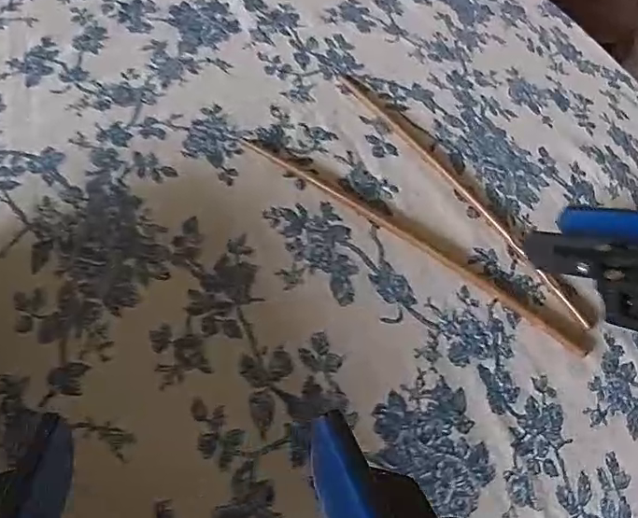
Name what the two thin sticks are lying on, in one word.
Cloth
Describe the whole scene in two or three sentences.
Two light brown chopsticks lie on a pale cloth with a blue floral pattern. A blue and black gripper reaches in from the right near their thicker ends, and two more blue and black fingers show at the bottom edge. A soft shadow darkens the left part of the cloth.
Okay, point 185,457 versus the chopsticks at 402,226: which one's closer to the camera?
Point 185,457.
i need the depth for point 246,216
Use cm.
27.4cm.
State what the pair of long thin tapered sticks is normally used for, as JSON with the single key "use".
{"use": "picking up and eating food"}
